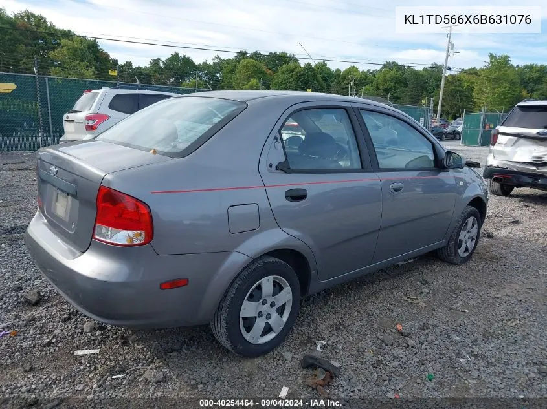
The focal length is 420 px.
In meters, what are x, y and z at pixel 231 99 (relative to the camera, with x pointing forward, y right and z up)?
(3.01, -0.30, 0.75)

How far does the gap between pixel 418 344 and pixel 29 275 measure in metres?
3.35

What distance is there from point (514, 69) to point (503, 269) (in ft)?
193

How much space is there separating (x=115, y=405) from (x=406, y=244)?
2.62 meters

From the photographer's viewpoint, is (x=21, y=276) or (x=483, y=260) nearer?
(x=21, y=276)

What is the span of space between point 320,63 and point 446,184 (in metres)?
77.5

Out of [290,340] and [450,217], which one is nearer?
[290,340]

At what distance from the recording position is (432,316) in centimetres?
344

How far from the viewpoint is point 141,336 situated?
117 inches

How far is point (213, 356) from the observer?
2777 mm

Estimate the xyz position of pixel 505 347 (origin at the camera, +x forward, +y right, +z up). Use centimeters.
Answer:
(304, 168, -103)

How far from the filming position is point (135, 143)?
2840mm

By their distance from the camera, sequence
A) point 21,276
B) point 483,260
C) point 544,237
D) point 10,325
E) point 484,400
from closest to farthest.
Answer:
point 484,400, point 10,325, point 21,276, point 483,260, point 544,237

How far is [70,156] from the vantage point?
263 cm

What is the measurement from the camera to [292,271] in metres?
2.81

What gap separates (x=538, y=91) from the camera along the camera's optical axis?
2992 inches

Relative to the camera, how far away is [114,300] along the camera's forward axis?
2.20 metres

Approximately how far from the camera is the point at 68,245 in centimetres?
251

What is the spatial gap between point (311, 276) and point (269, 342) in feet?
1.76

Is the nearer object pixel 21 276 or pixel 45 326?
pixel 45 326

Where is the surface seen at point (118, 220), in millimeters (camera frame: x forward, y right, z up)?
(2197, -811, -84)

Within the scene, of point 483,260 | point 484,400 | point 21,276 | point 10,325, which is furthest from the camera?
point 483,260

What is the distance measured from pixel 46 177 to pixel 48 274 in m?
0.67
